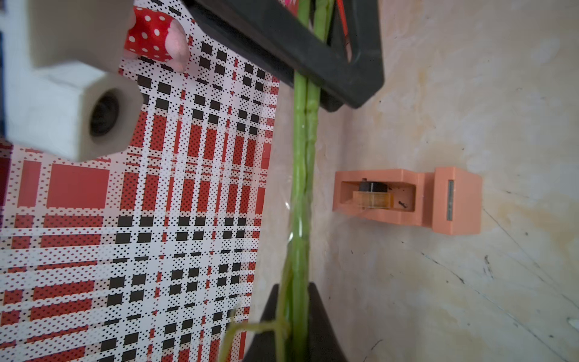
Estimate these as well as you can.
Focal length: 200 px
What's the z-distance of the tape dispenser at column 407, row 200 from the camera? 18.6 cm.
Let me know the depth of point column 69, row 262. 35.1 cm.
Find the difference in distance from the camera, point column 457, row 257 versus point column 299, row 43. 10.8 cm.
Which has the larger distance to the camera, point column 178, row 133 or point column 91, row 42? Point column 178, row 133.
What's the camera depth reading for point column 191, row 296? 47.0 cm.
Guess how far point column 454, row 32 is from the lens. 19.6 cm.
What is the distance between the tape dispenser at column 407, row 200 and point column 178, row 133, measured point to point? 44.5 cm.
